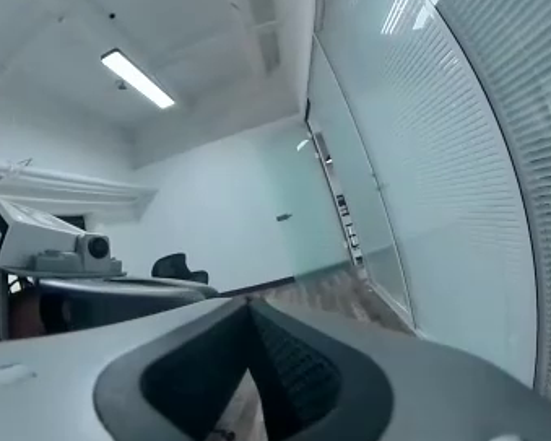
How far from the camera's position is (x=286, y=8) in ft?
6.27

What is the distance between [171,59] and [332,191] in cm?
303.2

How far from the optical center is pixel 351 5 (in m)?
1.00

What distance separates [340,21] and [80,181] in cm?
310.9

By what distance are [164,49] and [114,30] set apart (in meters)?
0.70

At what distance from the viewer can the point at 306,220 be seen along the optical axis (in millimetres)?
3883

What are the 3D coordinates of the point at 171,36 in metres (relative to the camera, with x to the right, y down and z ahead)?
(-1.230, -2.150, 2.251)

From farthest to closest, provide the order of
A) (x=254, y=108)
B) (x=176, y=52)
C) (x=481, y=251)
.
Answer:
1. (x=254, y=108)
2. (x=176, y=52)
3. (x=481, y=251)

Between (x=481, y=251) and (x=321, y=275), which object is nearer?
(x=481, y=251)

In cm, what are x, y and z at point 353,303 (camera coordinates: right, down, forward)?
(82.2, 88.7, 255.5)

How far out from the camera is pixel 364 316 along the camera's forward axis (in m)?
2.21

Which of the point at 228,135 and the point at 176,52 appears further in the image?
the point at 228,135

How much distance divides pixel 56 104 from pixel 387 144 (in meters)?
3.70

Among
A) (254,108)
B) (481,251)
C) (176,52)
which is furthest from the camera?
(254,108)

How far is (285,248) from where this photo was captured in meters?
3.91

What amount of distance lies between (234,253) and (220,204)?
817mm

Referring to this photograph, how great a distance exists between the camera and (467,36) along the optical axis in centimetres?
48.4

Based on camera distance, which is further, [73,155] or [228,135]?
[228,135]

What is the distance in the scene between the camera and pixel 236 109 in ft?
12.31

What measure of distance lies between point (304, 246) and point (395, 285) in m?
2.04

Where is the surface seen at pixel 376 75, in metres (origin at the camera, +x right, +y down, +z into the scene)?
(0.558, -0.758, 1.131)

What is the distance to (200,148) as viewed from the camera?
380.3 centimetres

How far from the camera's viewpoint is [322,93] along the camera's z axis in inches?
87.98
